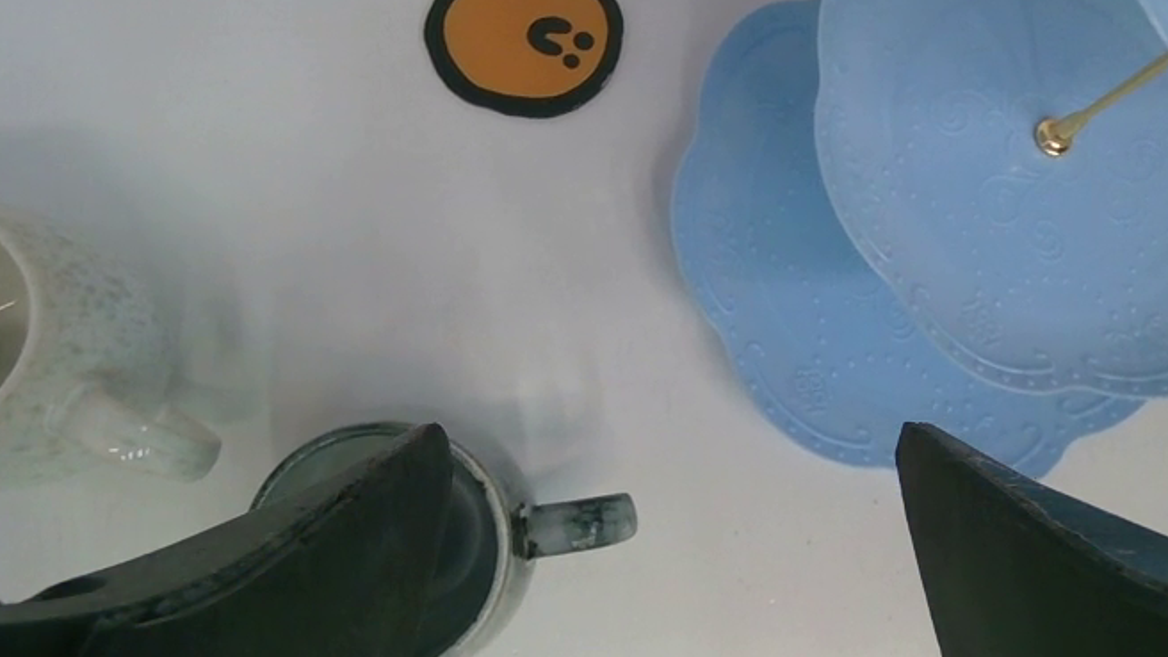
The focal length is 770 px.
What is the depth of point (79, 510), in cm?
29.3
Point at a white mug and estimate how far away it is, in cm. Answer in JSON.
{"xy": [47, 337], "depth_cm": 22.5}
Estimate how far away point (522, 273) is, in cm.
34.0
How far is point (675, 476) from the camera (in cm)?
33.9
